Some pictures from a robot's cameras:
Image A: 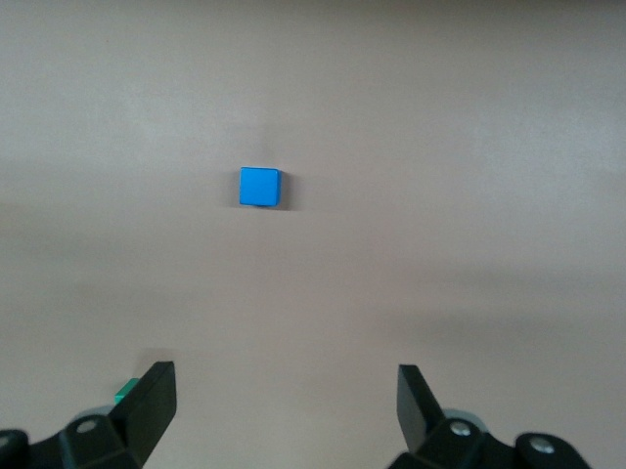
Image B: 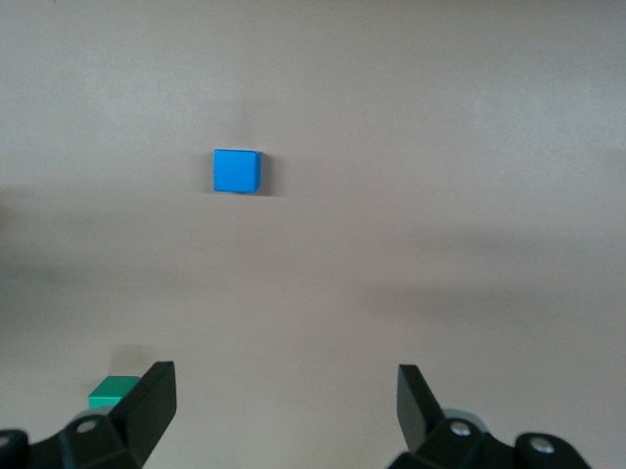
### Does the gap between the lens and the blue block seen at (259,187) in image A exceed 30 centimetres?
Yes.

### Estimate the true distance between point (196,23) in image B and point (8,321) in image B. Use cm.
About 49.6 centimetres.

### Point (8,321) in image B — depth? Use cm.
About 54.5 centimetres.

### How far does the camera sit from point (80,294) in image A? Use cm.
About 58.2 centimetres.

